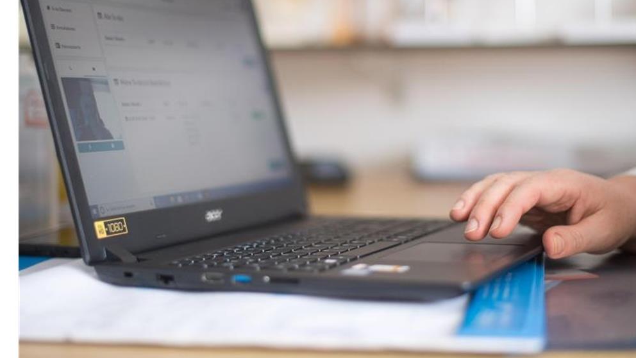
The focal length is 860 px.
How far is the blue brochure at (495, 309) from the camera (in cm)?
54.6
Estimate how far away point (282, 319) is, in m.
0.552
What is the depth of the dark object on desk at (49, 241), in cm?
83.4
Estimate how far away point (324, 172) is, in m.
1.858
